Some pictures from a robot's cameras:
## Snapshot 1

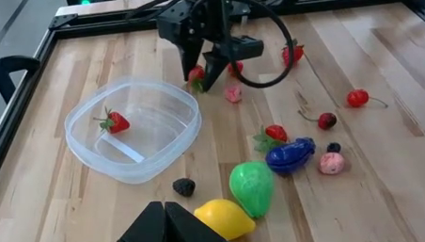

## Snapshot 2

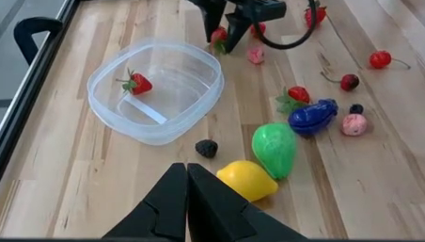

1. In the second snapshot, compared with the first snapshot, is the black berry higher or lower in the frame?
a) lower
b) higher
b
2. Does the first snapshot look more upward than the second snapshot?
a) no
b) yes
b
